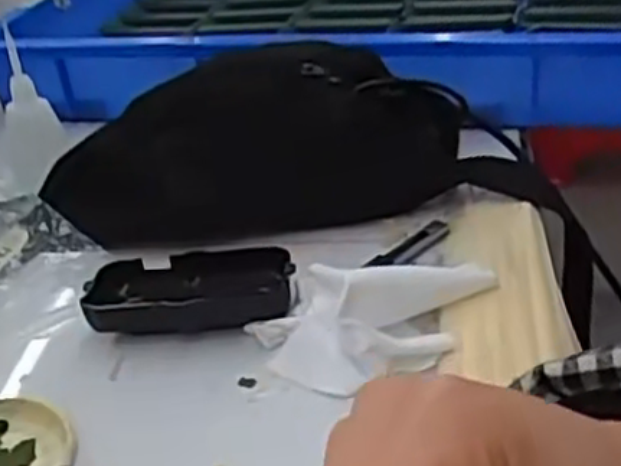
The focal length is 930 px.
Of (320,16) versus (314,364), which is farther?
(320,16)

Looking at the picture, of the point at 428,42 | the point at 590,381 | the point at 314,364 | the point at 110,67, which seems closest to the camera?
the point at 590,381

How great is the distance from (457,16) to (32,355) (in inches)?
21.09

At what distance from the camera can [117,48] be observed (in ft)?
2.387

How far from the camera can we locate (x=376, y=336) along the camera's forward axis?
44.4cm

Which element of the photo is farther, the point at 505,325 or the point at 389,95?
the point at 389,95

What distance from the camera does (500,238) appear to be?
1.839 feet

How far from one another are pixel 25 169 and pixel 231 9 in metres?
0.361

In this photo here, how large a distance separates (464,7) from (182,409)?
553 mm

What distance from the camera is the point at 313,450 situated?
428 mm

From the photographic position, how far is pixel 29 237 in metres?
0.576

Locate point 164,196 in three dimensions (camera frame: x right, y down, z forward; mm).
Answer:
(-96, -24, 617)

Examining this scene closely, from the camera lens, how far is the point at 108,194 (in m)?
0.585

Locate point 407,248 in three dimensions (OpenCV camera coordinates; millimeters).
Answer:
(56, 9, 545)

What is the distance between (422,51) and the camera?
2.152 feet

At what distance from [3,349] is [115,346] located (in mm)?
61

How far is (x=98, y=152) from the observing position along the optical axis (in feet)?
1.912

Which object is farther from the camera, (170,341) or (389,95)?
(389,95)

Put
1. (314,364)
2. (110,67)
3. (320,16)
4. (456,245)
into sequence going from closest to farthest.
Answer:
(314,364), (456,245), (110,67), (320,16)

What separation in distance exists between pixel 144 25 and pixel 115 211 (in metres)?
0.460

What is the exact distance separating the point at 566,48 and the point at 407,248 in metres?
0.192

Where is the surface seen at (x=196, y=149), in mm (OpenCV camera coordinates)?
(-73, -53, 600)

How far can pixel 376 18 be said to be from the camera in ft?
2.982
